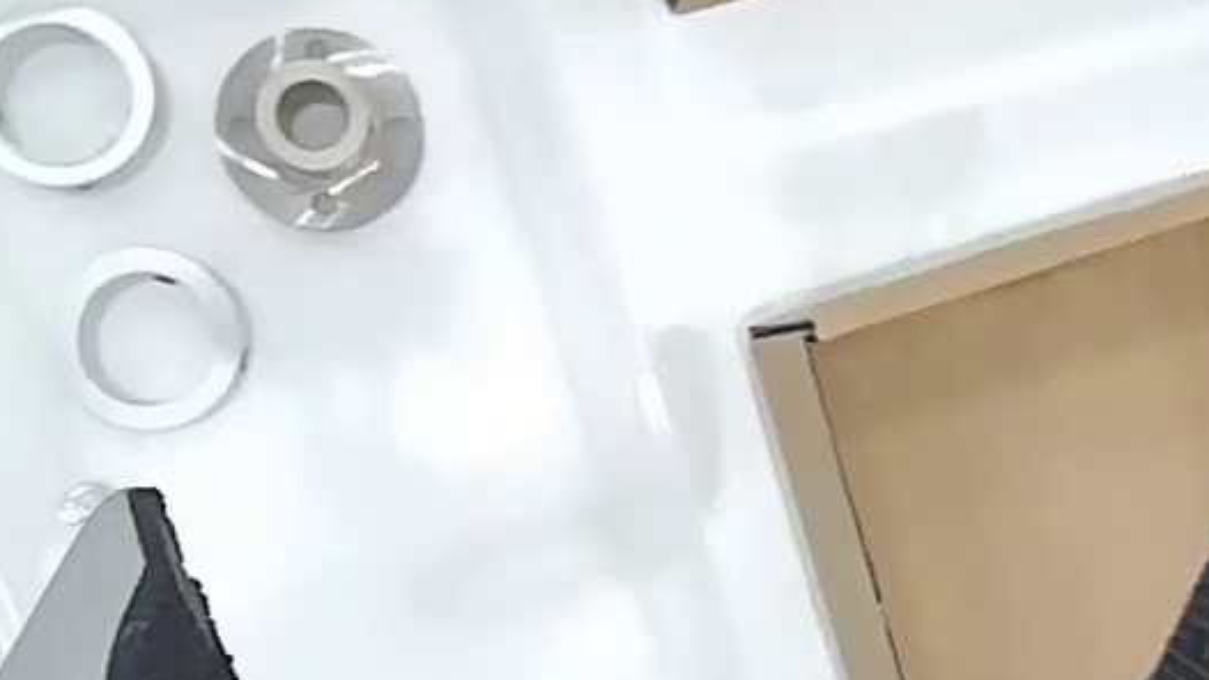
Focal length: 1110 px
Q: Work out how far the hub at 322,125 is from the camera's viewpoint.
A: Roughly 30 centimeters.
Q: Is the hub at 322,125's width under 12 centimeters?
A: yes
